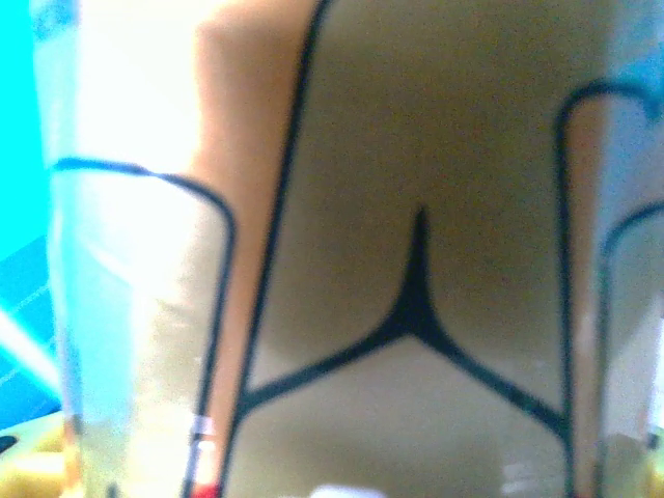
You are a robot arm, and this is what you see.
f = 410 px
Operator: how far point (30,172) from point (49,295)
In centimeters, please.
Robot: 8.3 cm
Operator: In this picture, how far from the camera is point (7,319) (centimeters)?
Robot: 25.6 cm
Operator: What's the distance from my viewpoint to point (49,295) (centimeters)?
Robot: 27.4 cm
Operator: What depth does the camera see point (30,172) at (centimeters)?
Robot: 25.1 cm
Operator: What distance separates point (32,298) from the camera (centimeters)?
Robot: 26.6 cm
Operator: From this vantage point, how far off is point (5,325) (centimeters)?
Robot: 25.5 cm
